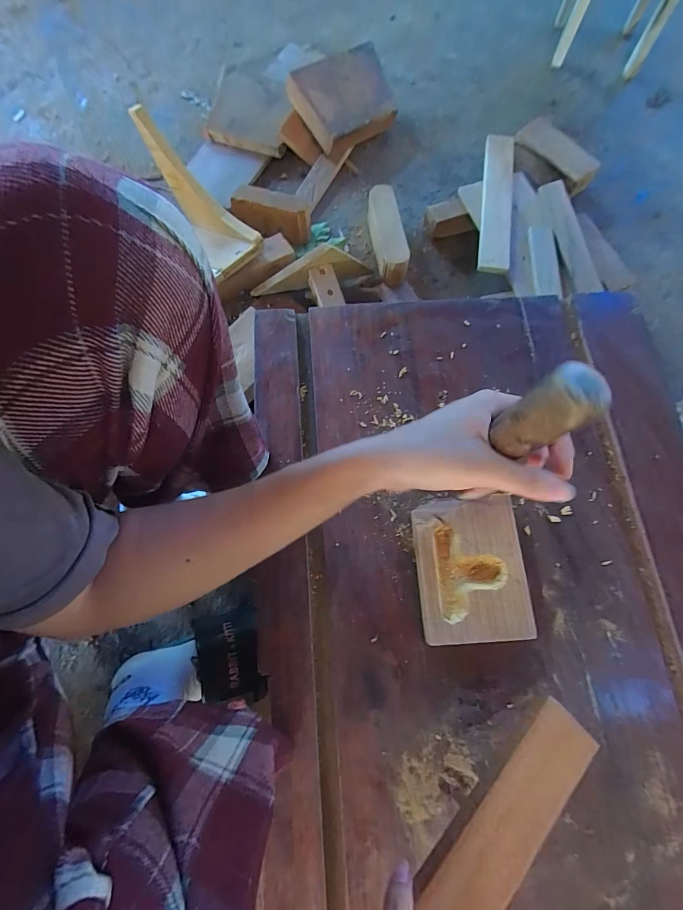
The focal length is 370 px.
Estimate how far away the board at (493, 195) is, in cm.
72.3
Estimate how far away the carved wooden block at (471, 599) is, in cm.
39.2
